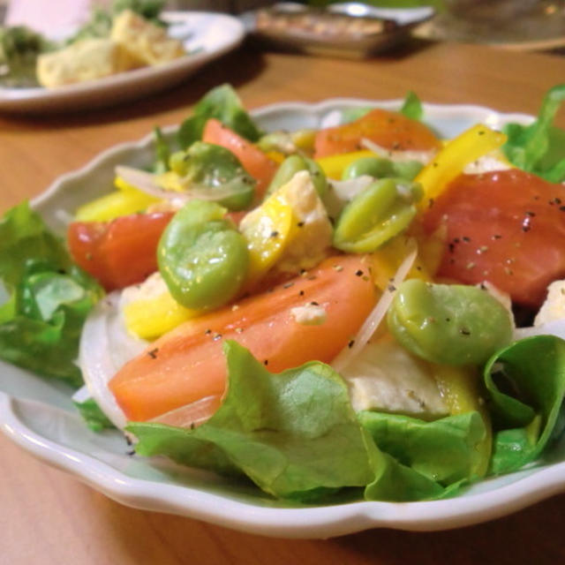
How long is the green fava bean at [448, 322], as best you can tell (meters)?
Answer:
Roughly 0.02 m.
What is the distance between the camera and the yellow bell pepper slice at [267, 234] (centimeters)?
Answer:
21 cm, roughly.
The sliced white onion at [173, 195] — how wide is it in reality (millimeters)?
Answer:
About 6 mm, judging by the image.
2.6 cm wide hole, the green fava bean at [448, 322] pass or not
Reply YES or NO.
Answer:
YES.
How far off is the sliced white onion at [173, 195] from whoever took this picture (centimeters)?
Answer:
Depth: 24 cm.
